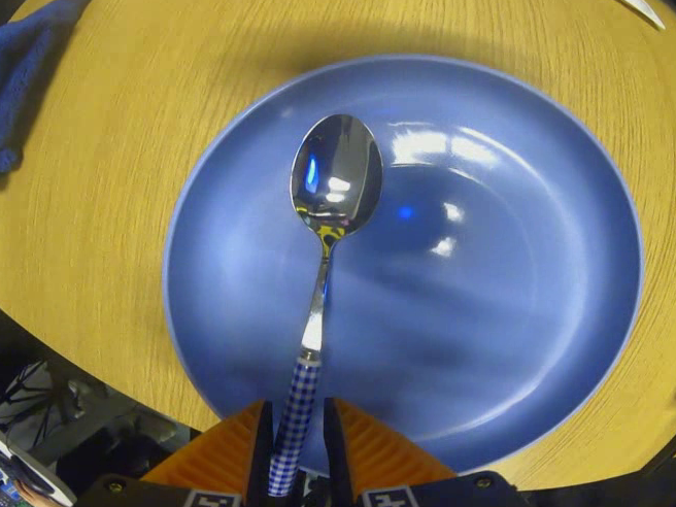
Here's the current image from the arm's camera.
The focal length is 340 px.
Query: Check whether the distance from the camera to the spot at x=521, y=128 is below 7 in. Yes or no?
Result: Yes.
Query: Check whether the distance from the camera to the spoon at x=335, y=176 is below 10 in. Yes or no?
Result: Yes.
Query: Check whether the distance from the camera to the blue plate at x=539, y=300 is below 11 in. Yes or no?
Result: Yes.
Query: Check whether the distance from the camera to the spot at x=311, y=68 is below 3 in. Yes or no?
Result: No.
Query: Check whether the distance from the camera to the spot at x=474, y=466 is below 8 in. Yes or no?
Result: Yes.
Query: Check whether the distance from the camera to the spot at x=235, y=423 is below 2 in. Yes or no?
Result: No.
